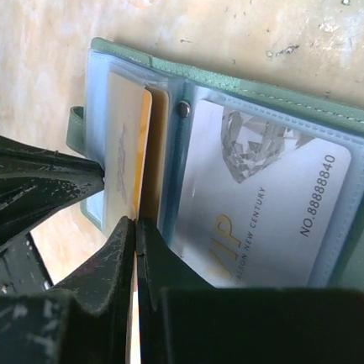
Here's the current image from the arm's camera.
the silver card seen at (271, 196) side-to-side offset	4.2 centimeters right
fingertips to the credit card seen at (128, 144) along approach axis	2.9 centimeters
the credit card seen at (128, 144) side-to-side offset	0.4 centimeters left
